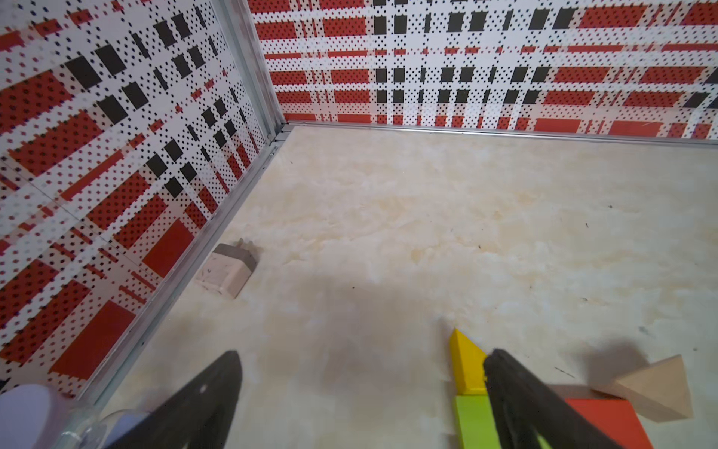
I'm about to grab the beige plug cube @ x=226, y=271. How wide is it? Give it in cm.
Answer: 4.6
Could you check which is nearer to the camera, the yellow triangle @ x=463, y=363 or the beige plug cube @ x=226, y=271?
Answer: yellow triangle
